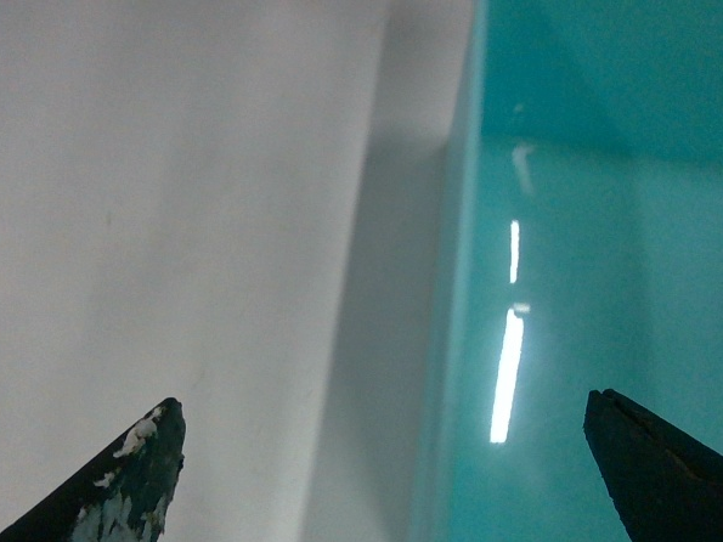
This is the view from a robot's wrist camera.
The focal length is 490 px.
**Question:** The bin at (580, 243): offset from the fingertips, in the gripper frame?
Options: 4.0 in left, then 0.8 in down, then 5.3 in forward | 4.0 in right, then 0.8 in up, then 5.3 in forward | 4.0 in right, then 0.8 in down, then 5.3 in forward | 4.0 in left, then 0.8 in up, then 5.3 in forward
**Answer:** 4.0 in right, then 0.8 in down, then 5.3 in forward

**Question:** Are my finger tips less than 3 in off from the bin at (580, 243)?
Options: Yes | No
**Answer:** No

